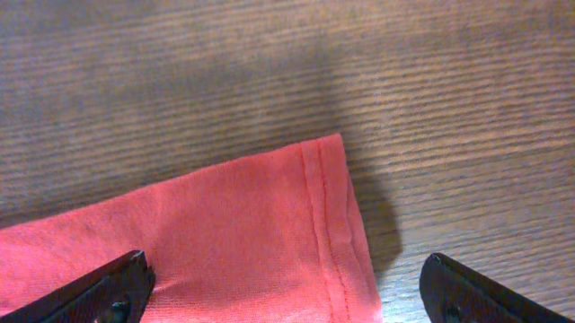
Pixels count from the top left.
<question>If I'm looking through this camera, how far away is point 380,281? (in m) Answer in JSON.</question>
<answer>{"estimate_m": 0.107}</answer>
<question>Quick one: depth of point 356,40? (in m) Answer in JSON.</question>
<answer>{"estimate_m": 0.110}</answer>
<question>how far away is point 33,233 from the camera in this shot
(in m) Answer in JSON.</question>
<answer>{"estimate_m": 0.097}</answer>
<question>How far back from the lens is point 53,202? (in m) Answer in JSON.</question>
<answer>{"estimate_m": 0.100}</answer>
